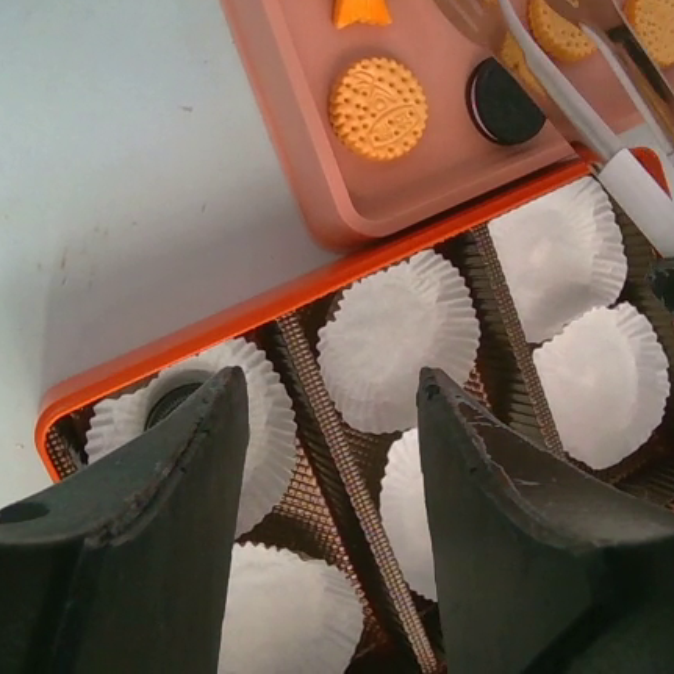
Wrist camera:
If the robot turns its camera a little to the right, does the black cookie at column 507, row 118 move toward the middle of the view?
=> Yes.
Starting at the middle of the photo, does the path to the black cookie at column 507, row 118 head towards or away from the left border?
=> Away from.
